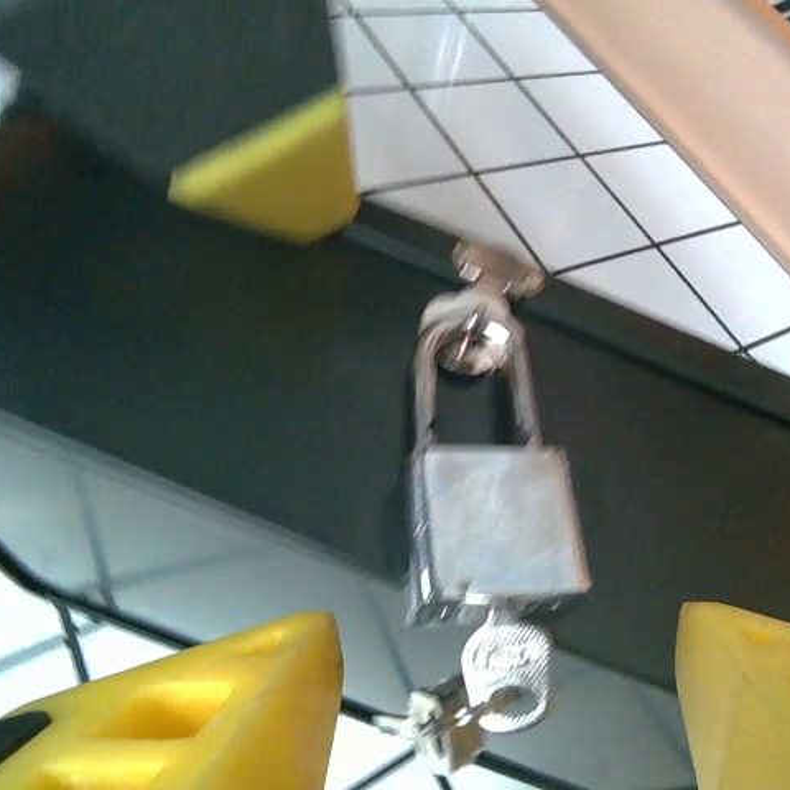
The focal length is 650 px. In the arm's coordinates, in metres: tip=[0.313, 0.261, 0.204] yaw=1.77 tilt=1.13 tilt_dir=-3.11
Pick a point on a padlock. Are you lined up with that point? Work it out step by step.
Padlock: at (492, 524)
Spot straight below the gripper: (481, 664)
Gap right in the picture ≈ -0.001 m
Gap up in the picture ≈ 0.020 m
Picture right, in the arm's axes = (cos(yaw), sin(yaw)) = (cos(1.77), sin(1.77)) = (-0.198, 0.980)
Picture up, in the arm's axes = (-sin(yaw), cos(yaw)) = (-0.980, -0.198)
Move = gap right * picture right + gap up * picture up = -0.001 * (-0.198, 0.980) + 0.020 * (-0.980, -0.198) = (-0.019, -0.005) m
Goal = tip + move = (0.313, 0.261) + (-0.019, -0.005) = (0.294, 0.256) m
Distance to move = sqrt((-0.019)^2 + (-0.005)^2) = 0.01965 m
Lined up (within 0.02 m)? 0.01965 < 0.02, so yes
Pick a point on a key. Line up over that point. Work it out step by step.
Key: at (509, 662)
Spot straight below the gripper: (481, 664)
Gap right in the picture ≈ 0.004 m
Gap up in the picture ≈ 0.000 m
Picture right, in the arm's axes = (cos(yaw), sin(yaw)) = (cos(1.77), sin(1.77)) = (-0.198, 0.980)
Picture up, in the arm's axes = (-sin(yaw), cos(yaw)) = (-0.980, -0.198)
Move = gap right * picture right + gap up * picture up = 0.004 * (-0.198, 0.980) + 0.000 * (-0.980, -0.198) = (-0.001, 0.004) m
Goal = tip + move = (0.313, 0.261) + (-0.001, 0.004) = (0.312, 0.265) m
Distance to move = sqrt((-0.001)^2 + 0.004^2) = 0.004 m
Lined up before the move (within 0.02 m)? 0.004 < 0.02, so yes
